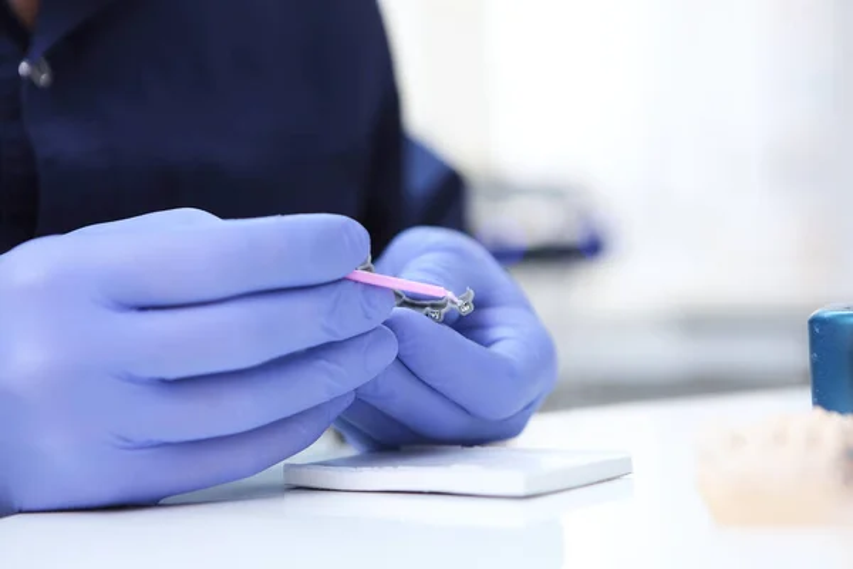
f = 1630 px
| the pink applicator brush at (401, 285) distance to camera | 494mm. |
